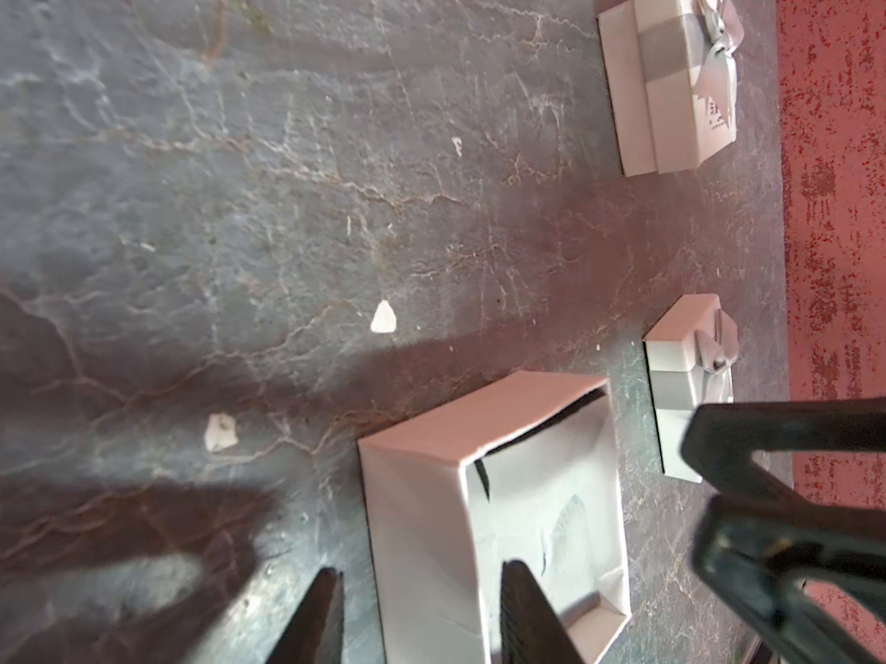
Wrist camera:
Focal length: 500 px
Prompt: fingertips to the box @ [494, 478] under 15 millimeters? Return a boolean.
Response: False

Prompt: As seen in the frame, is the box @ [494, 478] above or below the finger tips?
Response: Above

